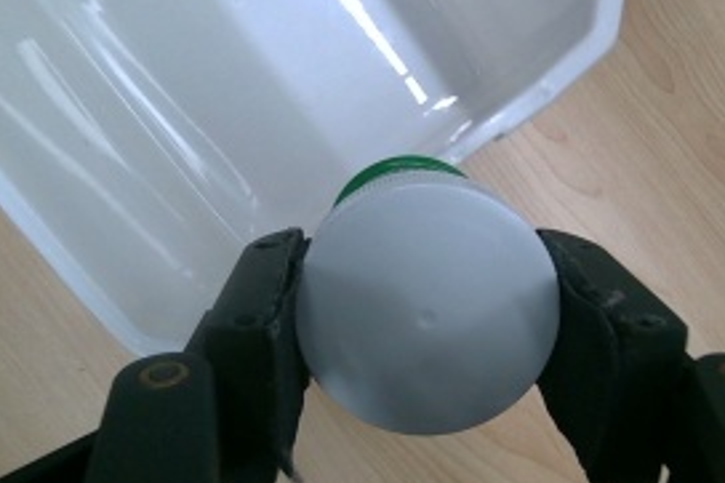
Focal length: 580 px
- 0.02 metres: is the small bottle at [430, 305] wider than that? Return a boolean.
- True
